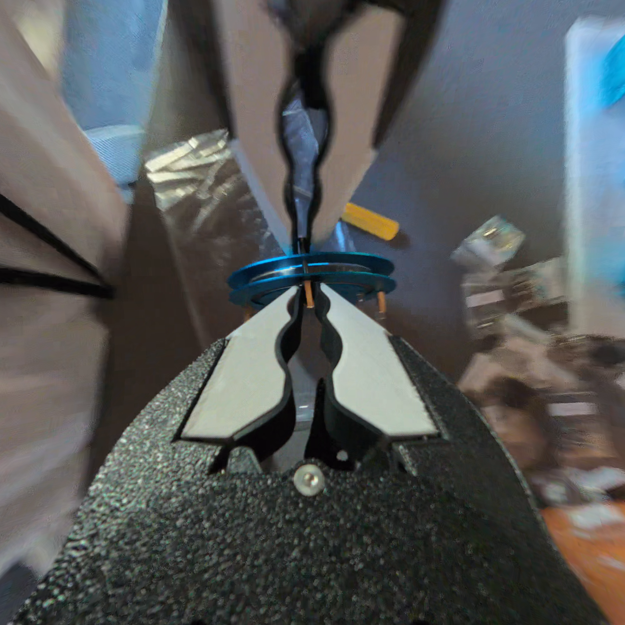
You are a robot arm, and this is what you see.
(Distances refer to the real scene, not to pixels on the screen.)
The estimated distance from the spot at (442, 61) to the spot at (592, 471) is 0.408 m.
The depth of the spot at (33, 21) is 0.569 m.
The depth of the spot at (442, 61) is 0.271 m.
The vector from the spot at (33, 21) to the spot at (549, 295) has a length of 1.078 m.
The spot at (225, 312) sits 0.262 m from the camera.
